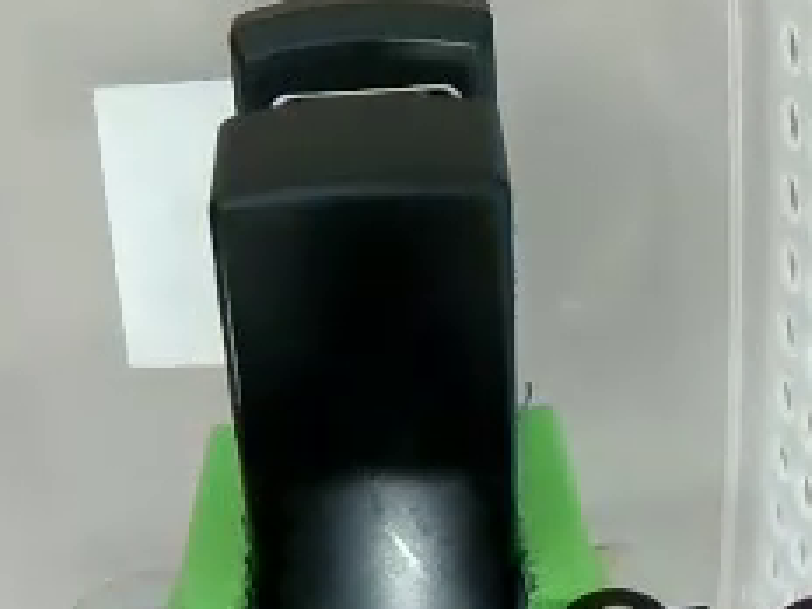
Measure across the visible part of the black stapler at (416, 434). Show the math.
True span ≈ 2.8 cm
Edge pixels: (240, 452), (519, 425)
Span in the image = √((519 − 240)² + (452 − 425)²) = 280 px
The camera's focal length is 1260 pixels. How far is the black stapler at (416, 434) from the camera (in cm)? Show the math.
Depth = focal length × true span ÷ span in the image = 1260 × 2.8 ÷ 280 = 12.6 cm
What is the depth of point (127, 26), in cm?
21.1
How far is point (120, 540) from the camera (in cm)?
23.7
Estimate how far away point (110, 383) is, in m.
0.23
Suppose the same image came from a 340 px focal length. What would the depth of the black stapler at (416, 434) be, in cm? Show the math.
Depth = focal length × true span ÷ span in the image = 340 × 2.8 ÷ 280 = 3.4 cm
